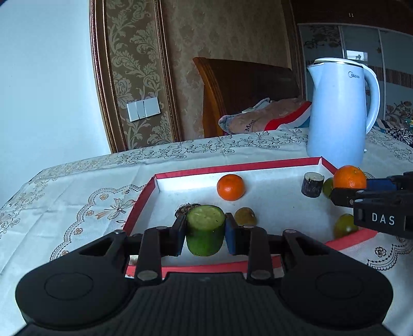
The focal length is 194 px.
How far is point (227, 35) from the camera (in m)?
1.274
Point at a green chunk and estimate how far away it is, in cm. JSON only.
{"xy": [206, 230], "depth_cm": 13.1}
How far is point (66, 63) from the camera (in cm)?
58.8
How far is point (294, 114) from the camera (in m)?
1.323
